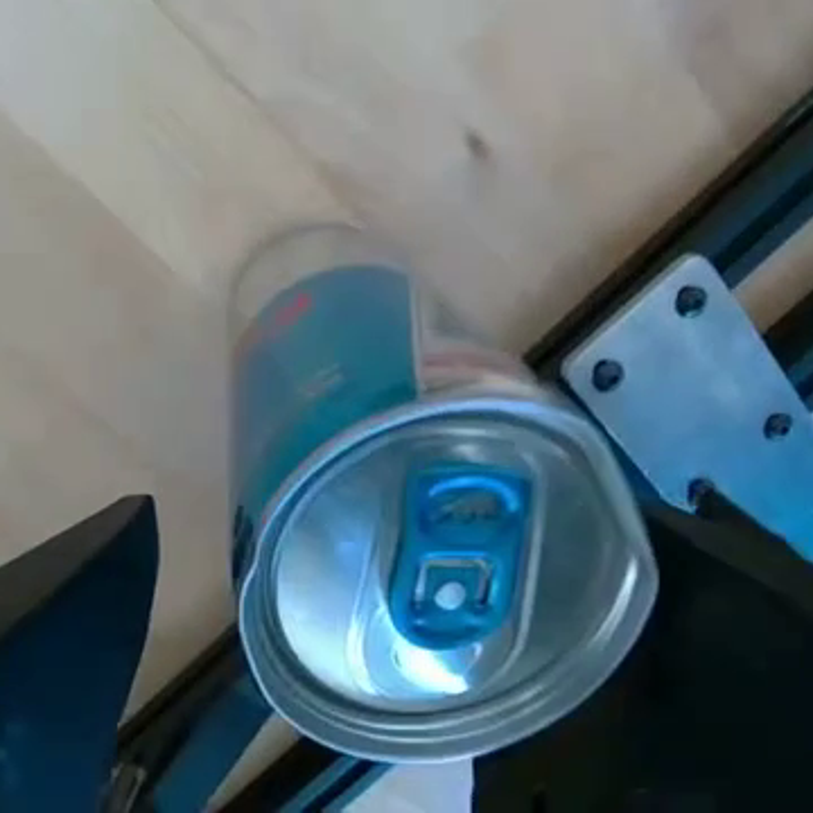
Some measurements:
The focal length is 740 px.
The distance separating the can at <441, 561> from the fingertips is 2.2 cm.
